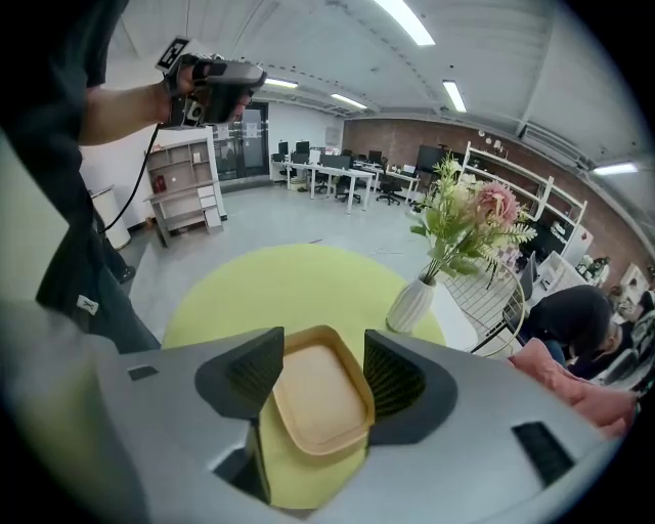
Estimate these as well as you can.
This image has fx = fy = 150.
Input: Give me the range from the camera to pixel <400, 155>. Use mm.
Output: about 3993 mm
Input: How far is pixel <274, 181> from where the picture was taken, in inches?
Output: about 197.0 in
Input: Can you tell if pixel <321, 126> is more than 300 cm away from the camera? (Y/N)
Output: Y
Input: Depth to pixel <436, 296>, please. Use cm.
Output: about 67.3 cm
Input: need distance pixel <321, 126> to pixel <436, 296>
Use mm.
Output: about 6297 mm
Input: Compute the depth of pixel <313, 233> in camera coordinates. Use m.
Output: about 2.202 m
